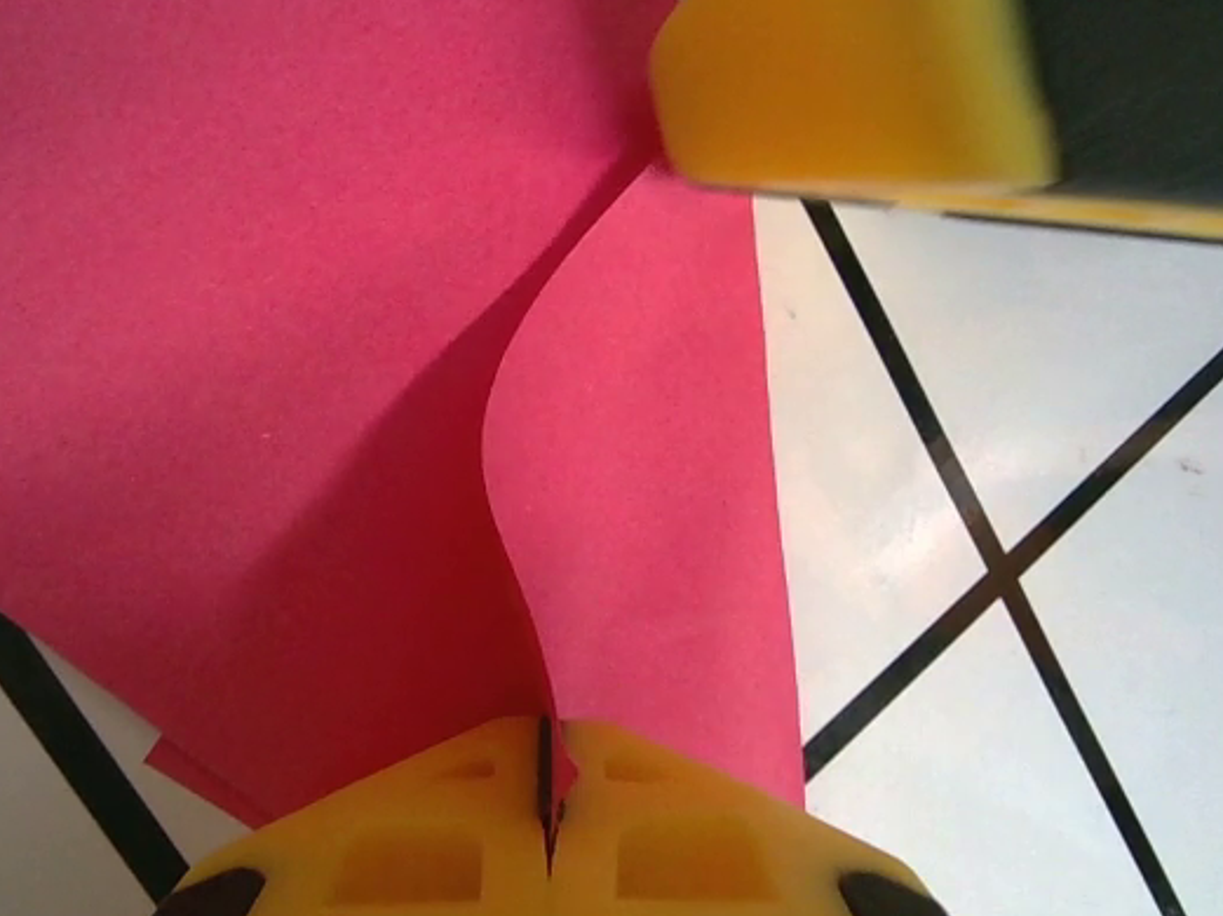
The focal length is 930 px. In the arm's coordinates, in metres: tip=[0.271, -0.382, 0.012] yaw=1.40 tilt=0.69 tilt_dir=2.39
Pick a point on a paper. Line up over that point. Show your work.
Paper: pixel (217, 285)
Where the gripper would land: (537, 760)
Error right in the picture: about -0.033 m
Error up in the picture: about 0.047 m
Picture right, in the arm's axes = (cos(yaw), sin(yaw)) = (cos(1.40), sin(1.40)) = (0.170, 0.985)
Picture up, in the arm's axes = (-sin(yaw), cos(yaw)) = (-0.985, 0.170)
Move = error right * picture right + error up * picture up = -0.033 * (0.170, 0.985) + 0.047 * (-0.985, 0.170) = (-0.052, -0.025) m
Target = tip + move = (0.271, -0.382) + (-0.052, -0.025) = (0.219, -0.407) m
Length of the move = sqrt((-0.052)^2 + (-0.025)^2) = 0.058 m
Lined up before the move (within 0.02 m)? 0.058 >= 0.02, so no
